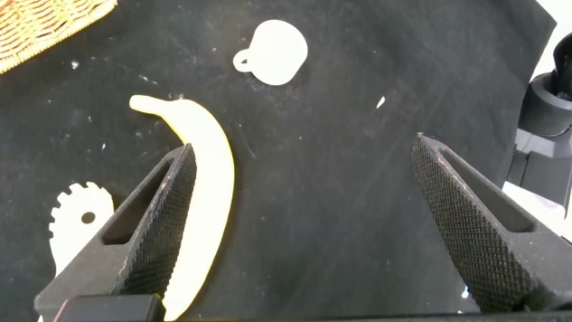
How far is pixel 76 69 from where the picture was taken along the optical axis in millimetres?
246

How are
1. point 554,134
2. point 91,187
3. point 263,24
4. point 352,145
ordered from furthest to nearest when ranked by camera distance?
point 554,134 → point 352,145 → point 263,24 → point 91,187

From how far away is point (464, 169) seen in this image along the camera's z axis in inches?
3.71

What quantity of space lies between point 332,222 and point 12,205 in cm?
25.6

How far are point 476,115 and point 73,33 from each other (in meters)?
0.49

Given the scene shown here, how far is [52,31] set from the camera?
0.776ft

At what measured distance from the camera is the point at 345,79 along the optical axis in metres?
0.35

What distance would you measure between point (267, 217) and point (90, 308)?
21.2 centimetres

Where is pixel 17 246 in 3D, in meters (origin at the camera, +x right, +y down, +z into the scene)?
(-0.186, 0.059, 0.197)

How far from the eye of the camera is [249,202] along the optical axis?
263mm

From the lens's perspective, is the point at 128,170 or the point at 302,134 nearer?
the point at 128,170

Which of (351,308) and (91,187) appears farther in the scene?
(351,308)

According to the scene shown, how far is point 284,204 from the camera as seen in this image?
0.27 metres

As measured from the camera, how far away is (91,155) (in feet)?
0.76

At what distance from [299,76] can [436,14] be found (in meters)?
0.29

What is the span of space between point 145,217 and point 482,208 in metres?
0.09

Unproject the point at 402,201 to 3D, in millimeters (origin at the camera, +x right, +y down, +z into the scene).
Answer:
(128, 44, 324)

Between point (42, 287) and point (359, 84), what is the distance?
0.35 metres

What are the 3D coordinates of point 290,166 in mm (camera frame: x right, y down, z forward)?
(4, 6, 289)

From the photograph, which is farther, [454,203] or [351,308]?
[351,308]

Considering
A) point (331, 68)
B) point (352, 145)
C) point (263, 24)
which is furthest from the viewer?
point (331, 68)

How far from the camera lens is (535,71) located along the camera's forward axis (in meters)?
0.50

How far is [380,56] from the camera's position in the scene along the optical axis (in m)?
0.38
